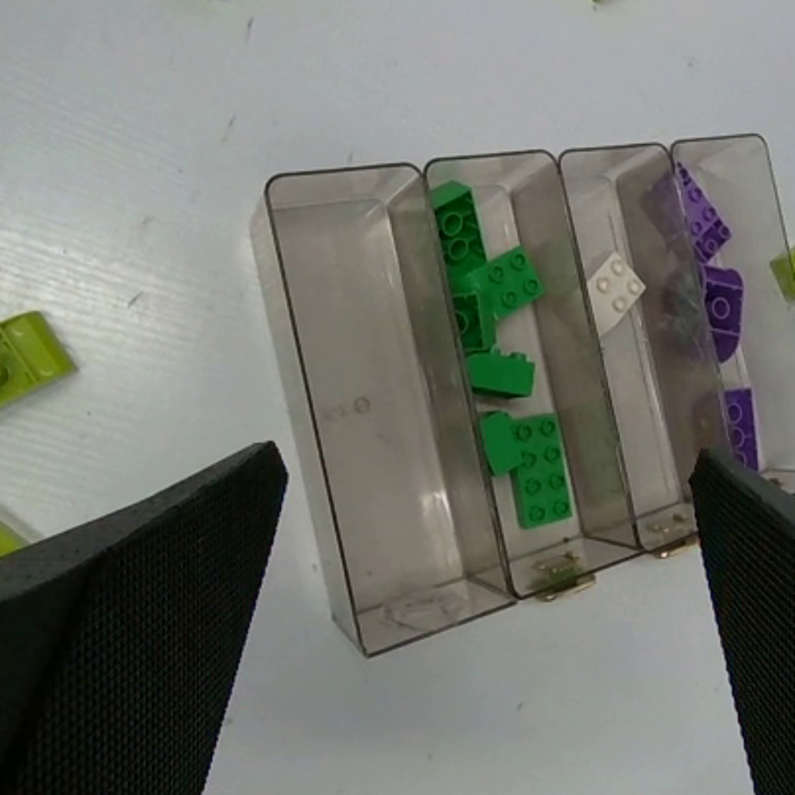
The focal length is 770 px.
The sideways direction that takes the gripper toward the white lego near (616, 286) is right.
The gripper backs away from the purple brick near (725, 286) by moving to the left.
